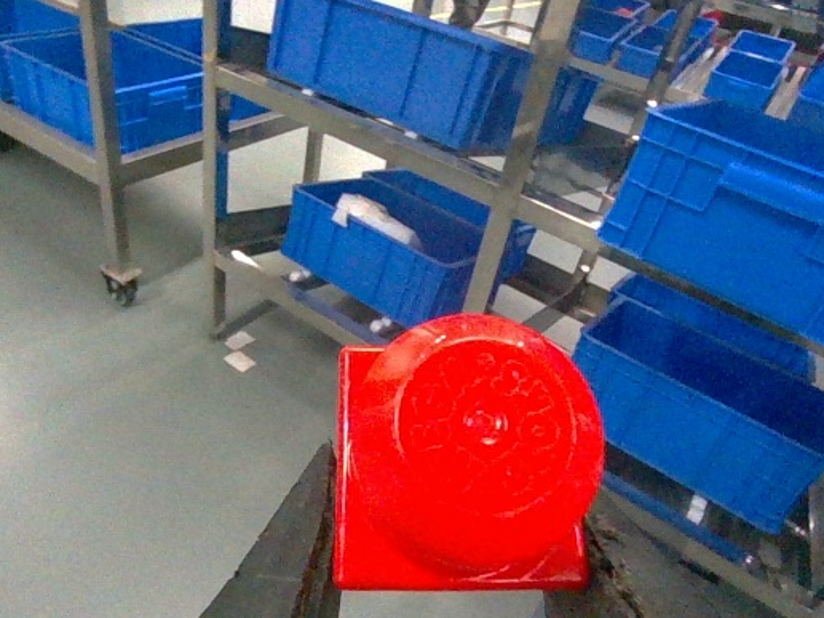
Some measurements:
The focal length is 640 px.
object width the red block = 3.4 cm
